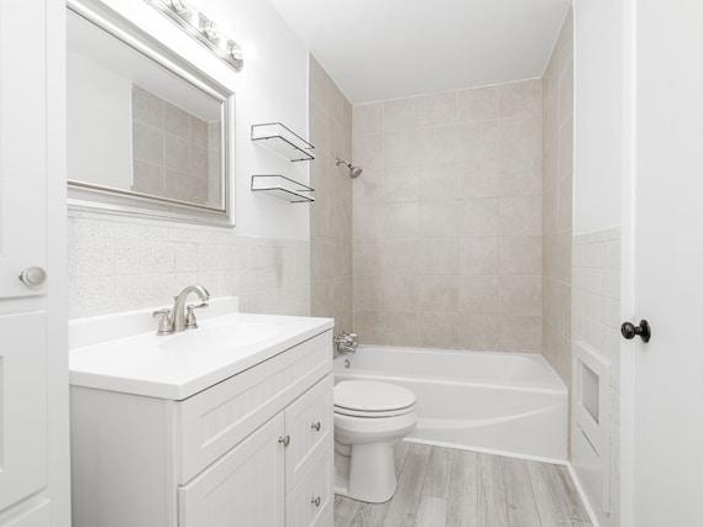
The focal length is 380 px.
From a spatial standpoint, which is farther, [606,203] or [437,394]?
[437,394]

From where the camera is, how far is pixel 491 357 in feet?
9.02

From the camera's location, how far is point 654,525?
111cm

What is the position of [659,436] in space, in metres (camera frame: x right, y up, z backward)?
(0.90, -0.51, -1.07)

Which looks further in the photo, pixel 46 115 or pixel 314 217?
pixel 314 217

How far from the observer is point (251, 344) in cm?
101

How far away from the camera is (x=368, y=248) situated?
310 centimetres

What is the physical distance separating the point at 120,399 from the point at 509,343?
103 inches

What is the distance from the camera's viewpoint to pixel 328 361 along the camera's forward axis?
4.55 feet

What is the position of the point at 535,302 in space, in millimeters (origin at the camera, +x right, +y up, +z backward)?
(1359, -291, -2717)

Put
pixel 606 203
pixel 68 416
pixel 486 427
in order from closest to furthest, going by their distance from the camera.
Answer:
pixel 68 416
pixel 606 203
pixel 486 427

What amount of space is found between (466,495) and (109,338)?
63.8 inches

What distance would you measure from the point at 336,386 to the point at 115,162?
56.8 inches

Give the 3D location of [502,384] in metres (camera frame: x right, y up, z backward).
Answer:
(0.87, -0.70, -2.13)

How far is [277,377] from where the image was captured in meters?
1.05

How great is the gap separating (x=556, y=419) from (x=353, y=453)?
1.13 meters

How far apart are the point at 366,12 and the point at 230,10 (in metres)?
0.75

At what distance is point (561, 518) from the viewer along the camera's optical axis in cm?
155

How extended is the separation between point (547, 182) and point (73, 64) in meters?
2.55

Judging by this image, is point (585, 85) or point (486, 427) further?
point (486, 427)

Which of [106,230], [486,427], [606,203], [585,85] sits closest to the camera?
[106,230]

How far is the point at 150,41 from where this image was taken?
1251 mm

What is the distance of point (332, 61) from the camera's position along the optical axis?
98.0 inches
